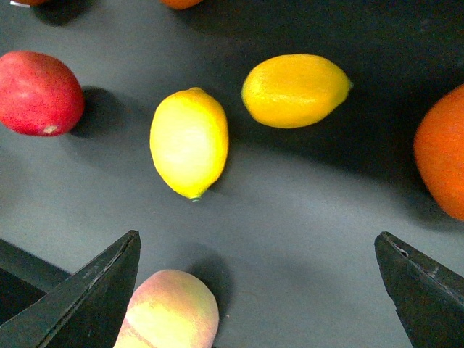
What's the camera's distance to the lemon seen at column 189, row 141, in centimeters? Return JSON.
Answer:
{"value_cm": 21.9}
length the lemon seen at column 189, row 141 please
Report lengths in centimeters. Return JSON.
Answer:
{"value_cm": 8.9}
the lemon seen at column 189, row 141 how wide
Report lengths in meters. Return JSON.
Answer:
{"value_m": 0.063}
